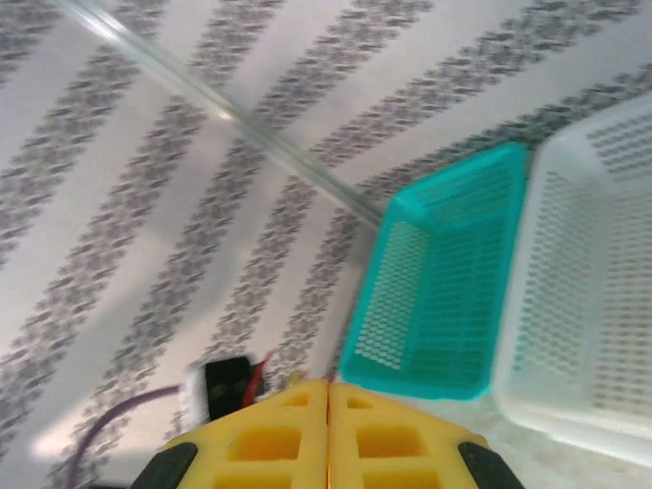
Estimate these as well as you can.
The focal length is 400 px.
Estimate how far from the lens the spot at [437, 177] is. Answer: about 0.647 metres
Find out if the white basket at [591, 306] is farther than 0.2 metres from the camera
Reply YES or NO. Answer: YES
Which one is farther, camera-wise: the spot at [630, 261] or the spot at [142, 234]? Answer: the spot at [142, 234]
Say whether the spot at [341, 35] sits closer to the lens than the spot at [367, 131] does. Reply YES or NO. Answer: YES
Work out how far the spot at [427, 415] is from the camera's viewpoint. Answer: about 0.073 metres
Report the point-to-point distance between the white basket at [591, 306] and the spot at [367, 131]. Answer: about 0.443 metres
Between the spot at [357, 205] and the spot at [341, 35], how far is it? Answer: about 0.418 metres
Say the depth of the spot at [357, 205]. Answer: about 0.914 metres
